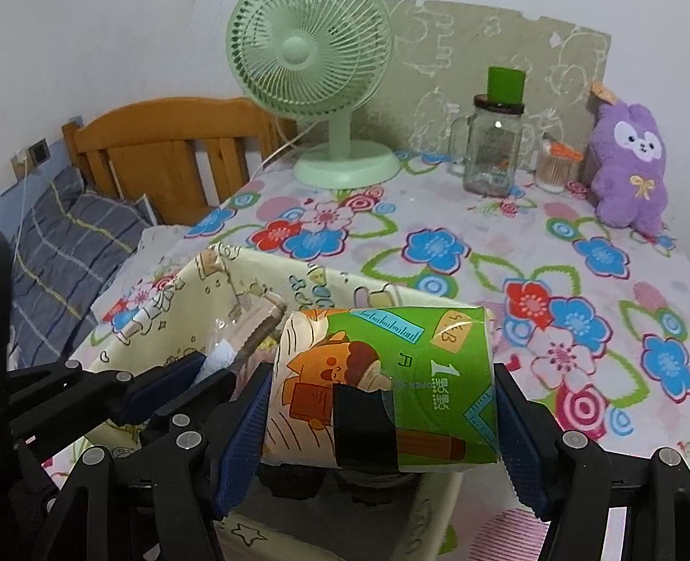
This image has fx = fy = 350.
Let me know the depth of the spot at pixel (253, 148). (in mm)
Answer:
714 millimetres
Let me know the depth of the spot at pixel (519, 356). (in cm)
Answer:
26.1 centimetres
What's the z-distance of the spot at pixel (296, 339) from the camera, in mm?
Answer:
115 millimetres
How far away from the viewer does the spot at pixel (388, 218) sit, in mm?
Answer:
433 millimetres
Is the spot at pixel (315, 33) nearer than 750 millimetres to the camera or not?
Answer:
yep
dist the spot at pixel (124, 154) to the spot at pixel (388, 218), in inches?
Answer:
34.3 inches
